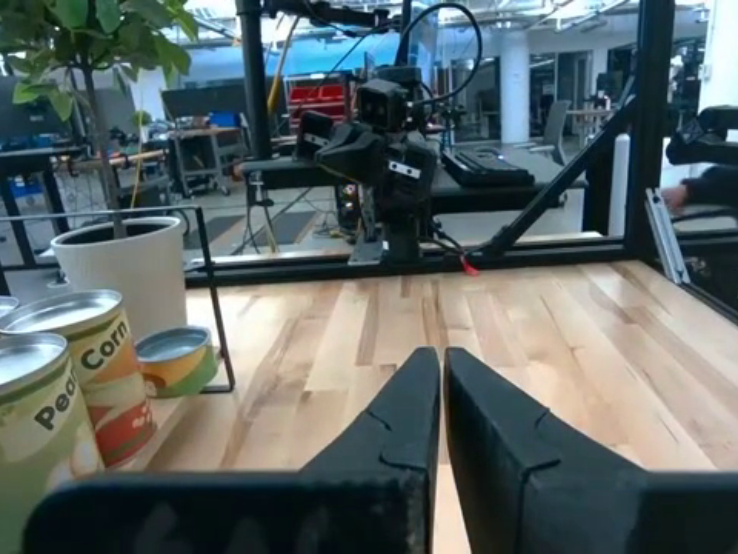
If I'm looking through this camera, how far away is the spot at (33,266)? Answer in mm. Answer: 4157 millimetres
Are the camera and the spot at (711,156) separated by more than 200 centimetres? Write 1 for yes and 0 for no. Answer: 0
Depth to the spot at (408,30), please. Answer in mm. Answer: 1085 millimetres
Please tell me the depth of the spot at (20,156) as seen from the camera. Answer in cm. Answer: 373.0 centimetres
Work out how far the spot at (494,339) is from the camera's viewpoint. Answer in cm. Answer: 53.1 centimetres
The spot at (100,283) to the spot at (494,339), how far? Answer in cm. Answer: 42.1 centimetres
